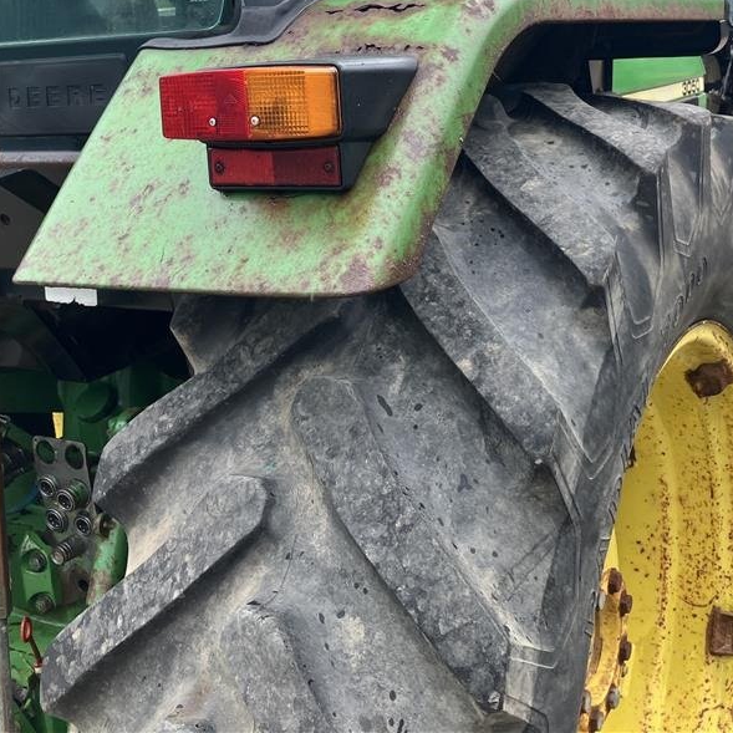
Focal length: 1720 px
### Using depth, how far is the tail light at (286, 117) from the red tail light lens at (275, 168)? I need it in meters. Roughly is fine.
0.07 m

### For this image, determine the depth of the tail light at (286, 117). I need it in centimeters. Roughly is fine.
172 cm

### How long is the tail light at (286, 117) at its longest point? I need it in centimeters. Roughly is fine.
24 cm

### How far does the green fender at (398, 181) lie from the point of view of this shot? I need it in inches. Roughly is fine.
69 in

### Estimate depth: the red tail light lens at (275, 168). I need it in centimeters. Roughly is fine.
176 cm

